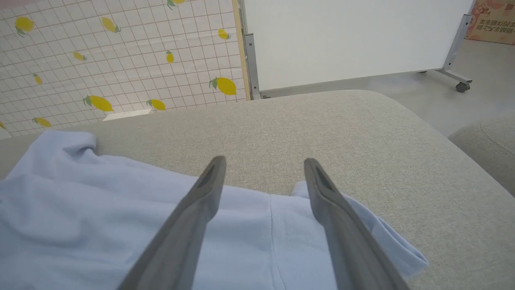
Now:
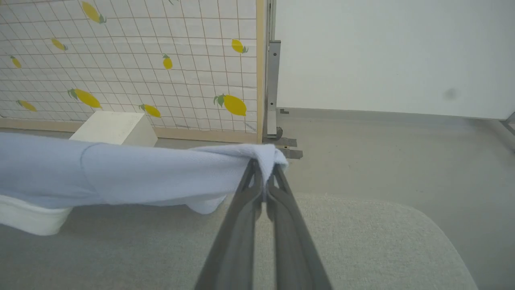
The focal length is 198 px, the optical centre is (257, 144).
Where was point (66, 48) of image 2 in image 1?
[85, 58]
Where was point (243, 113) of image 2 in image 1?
[234, 92]
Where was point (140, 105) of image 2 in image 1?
[147, 101]
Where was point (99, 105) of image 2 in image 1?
[111, 108]
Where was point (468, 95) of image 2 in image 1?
[404, 52]
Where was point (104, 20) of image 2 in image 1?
[118, 29]
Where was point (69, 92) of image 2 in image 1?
[84, 99]
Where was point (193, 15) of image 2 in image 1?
[188, 16]
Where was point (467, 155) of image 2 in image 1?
[417, 97]
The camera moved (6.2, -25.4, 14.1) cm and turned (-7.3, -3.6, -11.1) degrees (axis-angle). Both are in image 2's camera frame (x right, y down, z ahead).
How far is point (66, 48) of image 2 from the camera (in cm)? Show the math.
In image 1: (85, 58)
Lens distortion: too large to triangulate
Depth ≈ 60.9 cm
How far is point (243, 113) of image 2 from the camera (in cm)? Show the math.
In image 1: (234, 92)
Lens distortion: small
With the camera's turn undone = (234, 92) rotated by (7.3, 3.6, 11.1) degrees = (259, 62)
Disparity in y = 62 - 113 = -51 px
Pixels from centre = 62 - 144 = -82 px
Depth = (focal length × move down - pixels from centre × move ahead) / disparity = (198 × (-25.4) - (-82) × 14.1) / (-51) = (-5029.2 - (-1156.2)) / (-51) = -3873 / (-51) = 75.9 cm
